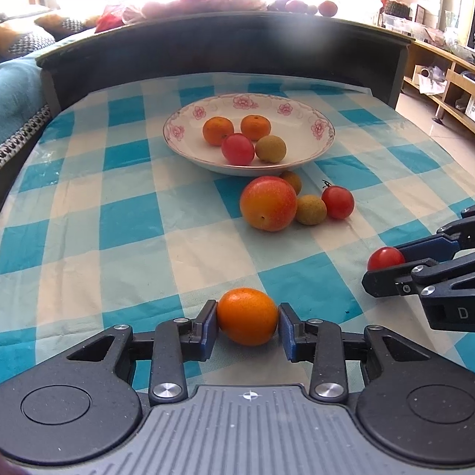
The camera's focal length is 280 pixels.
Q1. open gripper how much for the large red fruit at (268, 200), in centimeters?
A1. 4.2 cm

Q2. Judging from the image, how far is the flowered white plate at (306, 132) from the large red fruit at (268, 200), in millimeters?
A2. 156 mm

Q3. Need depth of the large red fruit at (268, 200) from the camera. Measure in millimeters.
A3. 196 mm

